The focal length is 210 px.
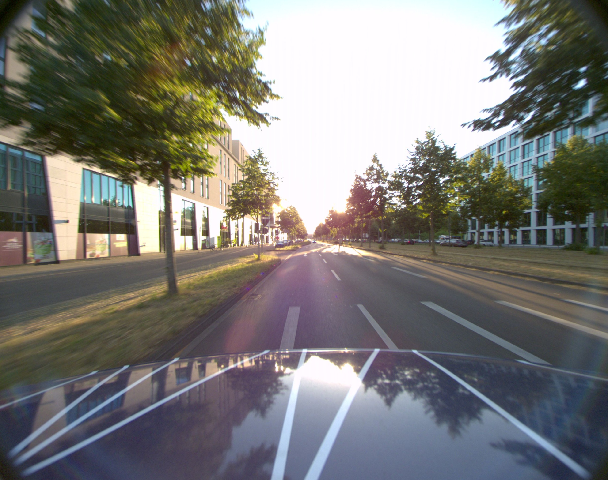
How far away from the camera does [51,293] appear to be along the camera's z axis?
291 inches

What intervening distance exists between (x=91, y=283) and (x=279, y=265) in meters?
8.48

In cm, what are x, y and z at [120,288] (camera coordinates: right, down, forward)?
(-716, 177, 827)

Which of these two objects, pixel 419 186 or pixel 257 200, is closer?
pixel 257 200

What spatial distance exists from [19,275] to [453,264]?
2160 cm

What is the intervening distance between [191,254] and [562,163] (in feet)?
109

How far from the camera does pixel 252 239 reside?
6147 centimetres

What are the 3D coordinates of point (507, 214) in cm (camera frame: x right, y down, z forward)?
(3023, -415, 3195)

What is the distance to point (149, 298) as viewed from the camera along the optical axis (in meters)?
6.15

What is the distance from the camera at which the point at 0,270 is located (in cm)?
1142

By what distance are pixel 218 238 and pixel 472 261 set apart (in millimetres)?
35924

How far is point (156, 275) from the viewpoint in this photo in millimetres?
10901

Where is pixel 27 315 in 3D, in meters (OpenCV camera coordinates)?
(-7.05, 1.84, 5.41)

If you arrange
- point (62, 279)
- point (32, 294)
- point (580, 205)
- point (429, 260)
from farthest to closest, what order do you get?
point (580, 205) > point (429, 260) > point (62, 279) > point (32, 294)

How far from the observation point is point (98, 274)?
434 inches

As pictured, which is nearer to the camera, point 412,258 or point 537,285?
point 537,285

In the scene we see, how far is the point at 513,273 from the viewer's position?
788 centimetres

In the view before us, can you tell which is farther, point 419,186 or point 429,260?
point 419,186

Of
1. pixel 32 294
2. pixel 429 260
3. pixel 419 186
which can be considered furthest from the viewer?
pixel 419 186

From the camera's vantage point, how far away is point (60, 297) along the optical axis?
6.97 metres

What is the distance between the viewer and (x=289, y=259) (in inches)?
733

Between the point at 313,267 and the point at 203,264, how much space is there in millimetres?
8465

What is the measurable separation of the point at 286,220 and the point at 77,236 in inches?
873
